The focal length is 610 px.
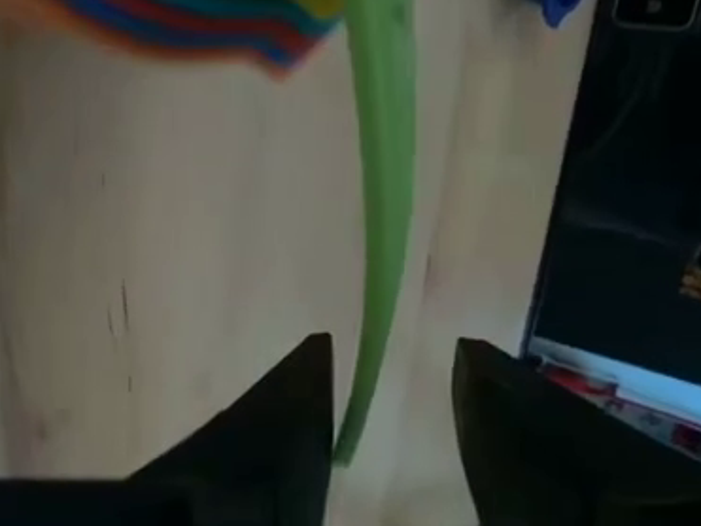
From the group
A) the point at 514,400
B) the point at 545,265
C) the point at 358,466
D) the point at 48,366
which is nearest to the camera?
the point at 514,400

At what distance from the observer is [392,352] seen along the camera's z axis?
27.3 centimetres

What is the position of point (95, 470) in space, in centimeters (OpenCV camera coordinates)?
(-6.9, 5.6, 16.3)

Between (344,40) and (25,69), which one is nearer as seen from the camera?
(25,69)

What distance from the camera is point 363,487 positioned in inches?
11.44

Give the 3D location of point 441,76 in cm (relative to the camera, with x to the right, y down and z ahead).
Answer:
(3.6, -7.5, 24.4)

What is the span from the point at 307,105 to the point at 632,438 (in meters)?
0.14

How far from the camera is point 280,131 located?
183 mm

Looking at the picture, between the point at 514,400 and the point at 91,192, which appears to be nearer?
the point at 514,400

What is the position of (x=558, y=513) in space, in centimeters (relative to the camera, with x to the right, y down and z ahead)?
(2.3, 2.8, 6.8)

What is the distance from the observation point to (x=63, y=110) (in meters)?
0.13

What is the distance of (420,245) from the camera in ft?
0.88

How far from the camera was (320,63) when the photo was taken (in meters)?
0.19

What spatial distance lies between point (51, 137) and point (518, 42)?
22.8 centimetres

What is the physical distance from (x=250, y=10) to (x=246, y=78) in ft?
0.29

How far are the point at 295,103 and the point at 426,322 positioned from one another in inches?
5.63

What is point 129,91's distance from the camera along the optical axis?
14.1 cm

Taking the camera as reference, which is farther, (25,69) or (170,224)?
(170,224)

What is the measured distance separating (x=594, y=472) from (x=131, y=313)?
5.01 inches

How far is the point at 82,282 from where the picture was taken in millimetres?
145

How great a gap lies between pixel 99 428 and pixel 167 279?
0.04 metres

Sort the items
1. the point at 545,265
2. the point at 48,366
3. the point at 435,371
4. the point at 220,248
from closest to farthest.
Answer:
the point at 48,366 → the point at 220,248 → the point at 435,371 → the point at 545,265

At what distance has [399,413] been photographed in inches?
11.73
